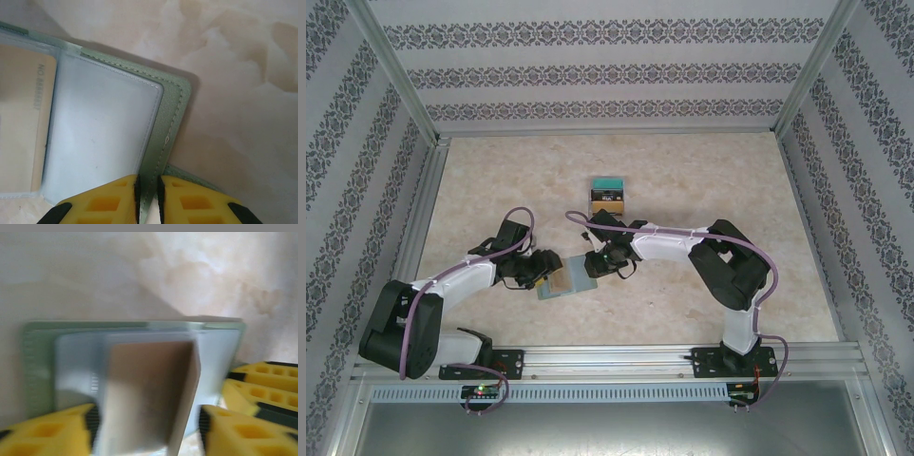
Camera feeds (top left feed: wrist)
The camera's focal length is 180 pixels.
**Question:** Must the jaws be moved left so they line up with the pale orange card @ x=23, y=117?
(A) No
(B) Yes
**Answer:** B

